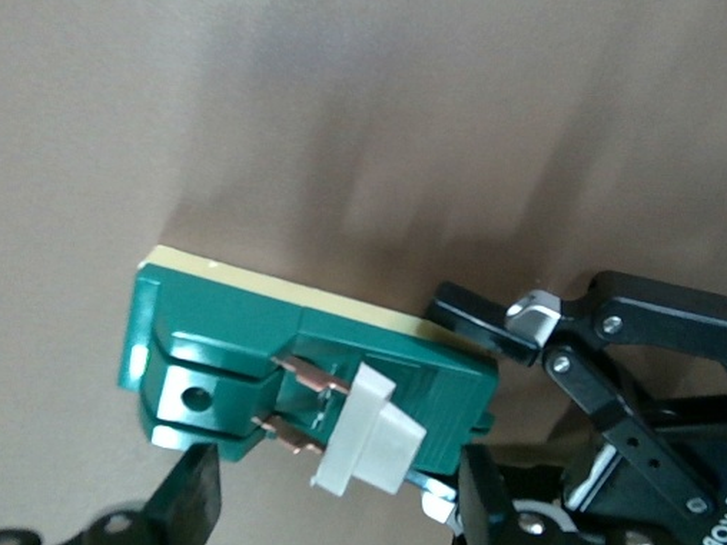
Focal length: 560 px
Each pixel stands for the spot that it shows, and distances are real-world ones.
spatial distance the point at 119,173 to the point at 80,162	1.2 centimetres
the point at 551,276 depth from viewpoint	19.2 centimetres
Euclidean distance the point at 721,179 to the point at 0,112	22.9 centimetres
